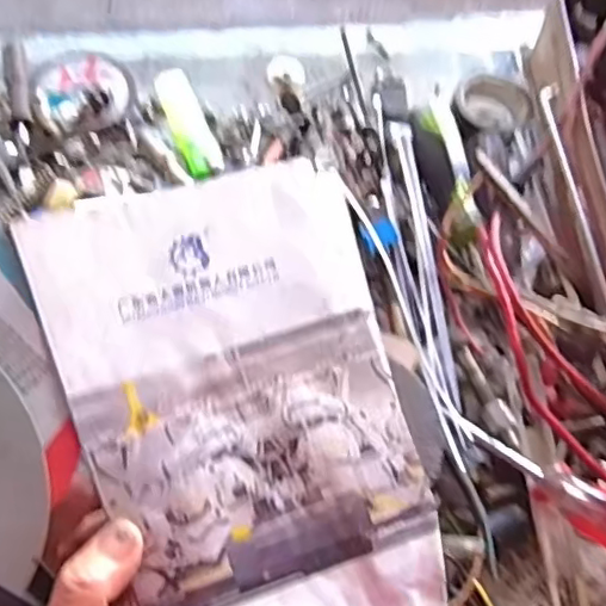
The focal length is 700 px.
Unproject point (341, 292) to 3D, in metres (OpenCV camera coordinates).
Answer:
(0.017, -0.003, 0.310)

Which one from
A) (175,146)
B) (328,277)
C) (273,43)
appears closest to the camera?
(328,277)

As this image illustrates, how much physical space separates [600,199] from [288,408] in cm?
24.8

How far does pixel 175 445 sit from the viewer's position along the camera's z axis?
280mm

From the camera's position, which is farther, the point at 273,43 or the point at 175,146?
the point at 273,43

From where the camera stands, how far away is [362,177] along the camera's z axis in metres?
0.487

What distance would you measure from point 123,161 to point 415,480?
311 mm

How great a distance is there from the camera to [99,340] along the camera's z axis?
11.12 inches

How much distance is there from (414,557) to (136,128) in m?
0.349

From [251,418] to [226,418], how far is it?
11 mm

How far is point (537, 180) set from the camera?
1.489 ft

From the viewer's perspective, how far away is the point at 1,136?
1.622ft

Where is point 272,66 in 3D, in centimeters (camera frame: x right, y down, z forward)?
(-2.3, -16.9, 53.6)

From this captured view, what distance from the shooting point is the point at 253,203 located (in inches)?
12.12

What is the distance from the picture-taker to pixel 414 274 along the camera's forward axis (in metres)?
0.430

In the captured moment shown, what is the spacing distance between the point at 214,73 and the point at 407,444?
341mm

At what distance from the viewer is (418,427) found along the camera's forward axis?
37.4 centimetres

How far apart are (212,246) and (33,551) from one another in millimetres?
144

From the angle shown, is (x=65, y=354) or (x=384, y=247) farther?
(x=384, y=247)

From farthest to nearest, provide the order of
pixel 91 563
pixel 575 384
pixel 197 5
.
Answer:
pixel 197 5, pixel 575 384, pixel 91 563

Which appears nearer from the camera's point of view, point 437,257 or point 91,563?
point 91,563

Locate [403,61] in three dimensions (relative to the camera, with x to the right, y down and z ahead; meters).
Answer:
(0.074, -0.175, 0.543)

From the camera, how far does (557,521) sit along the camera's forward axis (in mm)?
368
